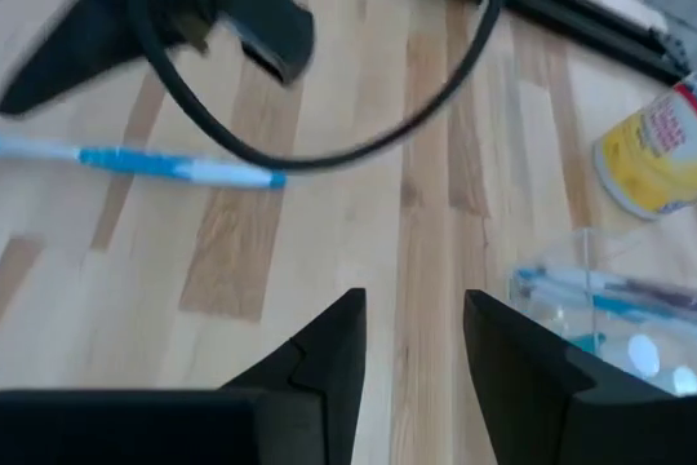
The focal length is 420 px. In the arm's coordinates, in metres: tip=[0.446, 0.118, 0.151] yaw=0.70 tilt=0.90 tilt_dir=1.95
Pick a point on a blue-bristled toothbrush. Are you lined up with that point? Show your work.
Blue-bristled toothbrush: at (115, 159)
Going straight down, the gripper lands at: (292, 384)
Gap right in the picture ≈ -0.119 m
Gap up in the picture ≈ 0.118 m
Picture right, in the arm's axes = (cos(yaw), sin(yaw)) = (cos(0.70), sin(0.70)) = (0.765, 0.644)
Picture up, in the arm's axes = (-sin(yaw), cos(yaw)) = (-0.644, 0.765)
Move = gap right × picture right + gap up × picture up = -0.119 × (0.765, 0.644) + 0.118 × (-0.644, 0.765) = (-0.167, 0.014) m
Target = tip + move = (0.446, 0.118) + (-0.167, 0.014) = (0.279, 0.132) m
Distance to move = √((-0.167)² + 0.014²) = 0.168 m
Lined up (within 0.02 m)? 0.168 ≥ 0.02, so no
